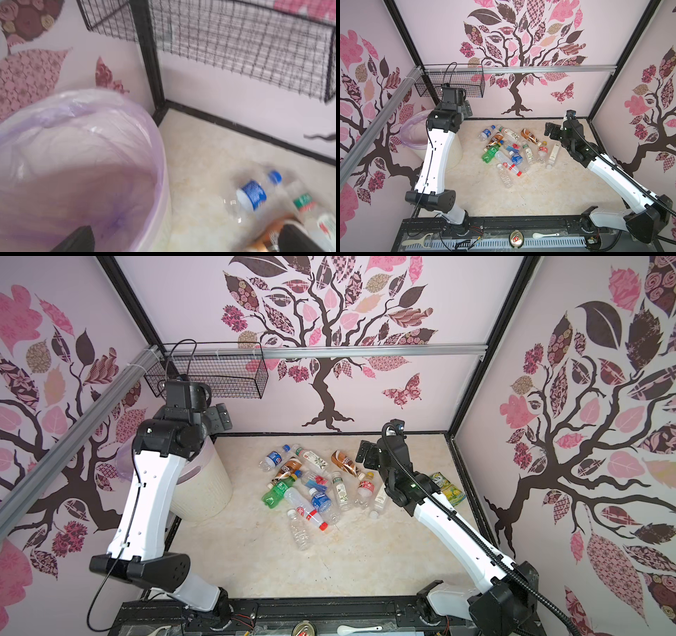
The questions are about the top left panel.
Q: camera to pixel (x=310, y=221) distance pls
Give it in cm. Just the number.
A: 40
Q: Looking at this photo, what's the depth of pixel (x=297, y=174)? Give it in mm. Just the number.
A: 499
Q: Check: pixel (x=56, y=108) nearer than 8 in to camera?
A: No
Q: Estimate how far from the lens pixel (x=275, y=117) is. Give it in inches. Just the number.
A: 21
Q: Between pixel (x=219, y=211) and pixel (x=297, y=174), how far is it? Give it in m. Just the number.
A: 0.23
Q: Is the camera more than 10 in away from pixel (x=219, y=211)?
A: Yes
